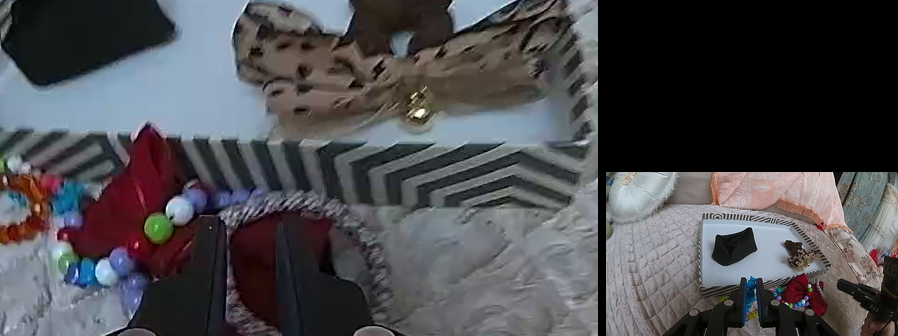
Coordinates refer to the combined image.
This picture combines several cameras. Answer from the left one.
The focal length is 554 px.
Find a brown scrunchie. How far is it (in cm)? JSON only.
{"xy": [401, 1], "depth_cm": 24.5}
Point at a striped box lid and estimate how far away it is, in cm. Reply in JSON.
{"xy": [414, 171], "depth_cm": 17.7}
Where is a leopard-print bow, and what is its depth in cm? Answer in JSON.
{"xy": [369, 68], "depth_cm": 21.7}
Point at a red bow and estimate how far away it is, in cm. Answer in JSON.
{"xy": [257, 265], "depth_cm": 15.8}
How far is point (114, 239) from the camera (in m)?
0.185
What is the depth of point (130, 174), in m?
0.202
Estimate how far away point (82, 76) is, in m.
0.310
